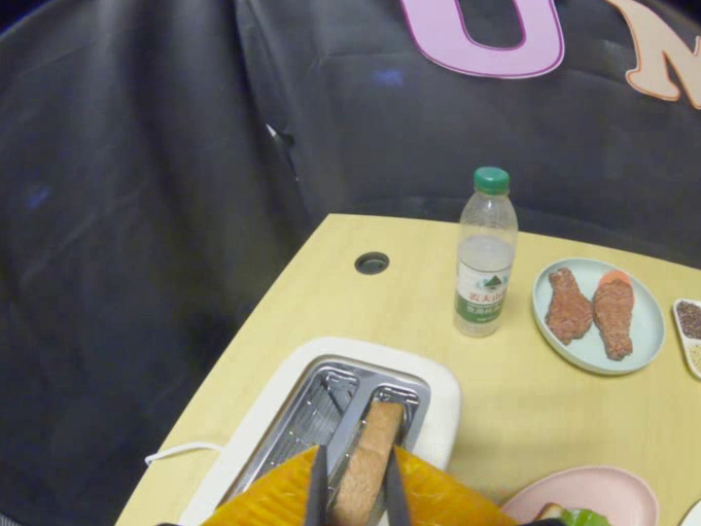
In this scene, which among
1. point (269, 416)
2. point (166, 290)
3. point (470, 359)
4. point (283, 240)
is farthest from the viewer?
point (283, 240)

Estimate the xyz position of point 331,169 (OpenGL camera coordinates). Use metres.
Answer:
(-0.042, 0.240, -0.725)

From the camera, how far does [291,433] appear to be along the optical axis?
0.172 metres

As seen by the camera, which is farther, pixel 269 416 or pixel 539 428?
pixel 539 428

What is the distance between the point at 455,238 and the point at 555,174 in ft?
0.859

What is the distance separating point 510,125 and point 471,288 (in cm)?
42.3

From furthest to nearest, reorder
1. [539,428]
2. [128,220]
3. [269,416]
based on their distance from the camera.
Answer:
[128,220] > [539,428] > [269,416]

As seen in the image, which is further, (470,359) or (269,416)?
(470,359)

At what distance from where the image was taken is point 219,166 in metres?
0.608

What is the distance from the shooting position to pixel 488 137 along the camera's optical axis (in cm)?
57.0

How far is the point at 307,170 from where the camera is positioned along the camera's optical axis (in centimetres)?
73.9

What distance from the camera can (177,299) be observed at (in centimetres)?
60.0

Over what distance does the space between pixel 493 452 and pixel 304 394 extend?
0.227 metres

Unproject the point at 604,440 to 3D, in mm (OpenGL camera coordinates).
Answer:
(280, -205, -238)

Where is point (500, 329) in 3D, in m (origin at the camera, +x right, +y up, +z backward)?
(0.195, -0.094, -0.399)

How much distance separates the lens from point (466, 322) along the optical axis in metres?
0.382

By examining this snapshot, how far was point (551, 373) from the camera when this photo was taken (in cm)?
32.9

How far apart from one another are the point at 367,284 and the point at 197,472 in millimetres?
384

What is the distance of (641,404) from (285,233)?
0.772 m

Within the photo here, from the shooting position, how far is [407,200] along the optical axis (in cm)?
72.2

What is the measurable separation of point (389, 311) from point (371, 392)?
281mm

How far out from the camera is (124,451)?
48.4 centimetres

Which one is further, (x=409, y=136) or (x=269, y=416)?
(x=409, y=136)
